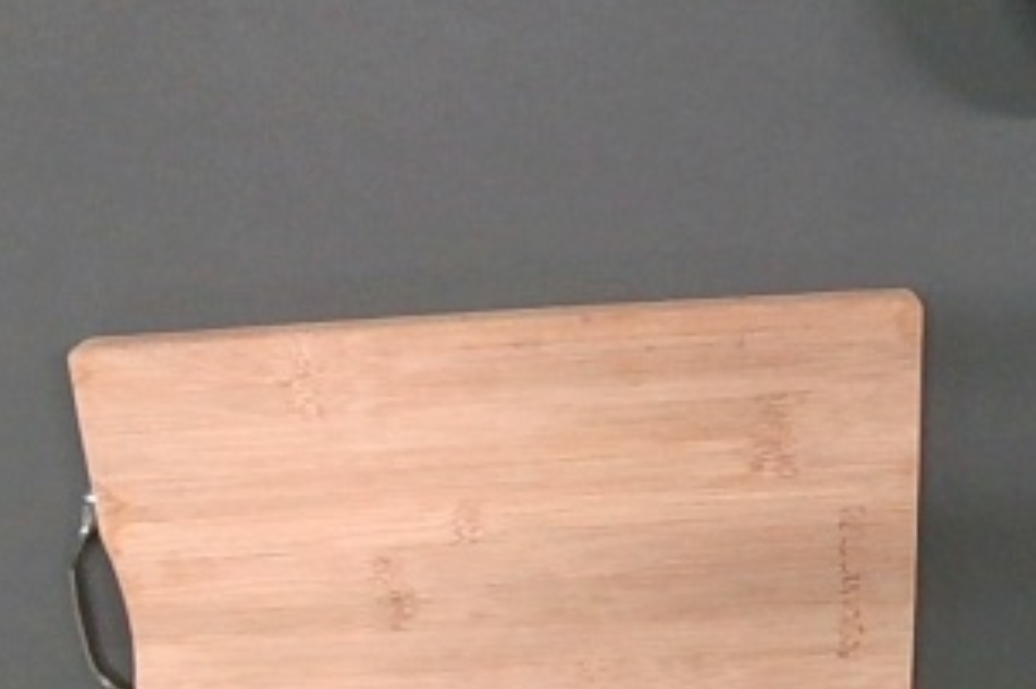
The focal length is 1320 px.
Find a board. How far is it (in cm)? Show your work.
Position in the image: (504, 568)
Opposite edges: (124, 597), (915, 559)
Span in pixels = sqrt((915 - 124)^2 + (597 - 559)^2) = 792 px
Actual span ≈ 32.3 cm
Depth = focal length * actual span / span in pixels = 1320 * 32.3 / 792 = 53.8 cm
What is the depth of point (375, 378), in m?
0.51
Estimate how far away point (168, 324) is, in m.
0.52
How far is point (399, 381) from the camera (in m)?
0.51
